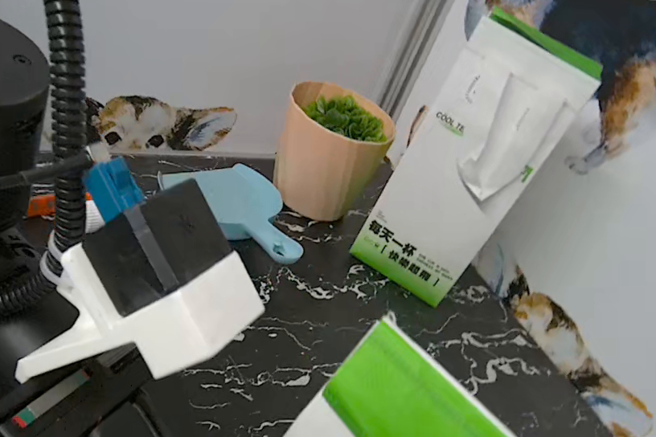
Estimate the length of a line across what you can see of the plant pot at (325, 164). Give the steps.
Actual span ≈ 11.8 cm
Opposite edges: (280, 139), (376, 167)
Span in pixels = √((376 − 280)² + (167 − 139)²) = 100 px
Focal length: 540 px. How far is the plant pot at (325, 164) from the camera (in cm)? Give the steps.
Distance = focal length × actual span / span in pixels = 540 × 11.8 / 100 = 63.7 cm
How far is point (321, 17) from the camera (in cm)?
73.6
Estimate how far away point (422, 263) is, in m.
0.60
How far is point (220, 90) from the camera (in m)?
0.75
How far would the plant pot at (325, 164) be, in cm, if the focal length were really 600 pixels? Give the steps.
Distance = focal length × actual span / span in pixels = 600 × 11.8 / 100 = 70.8 cm
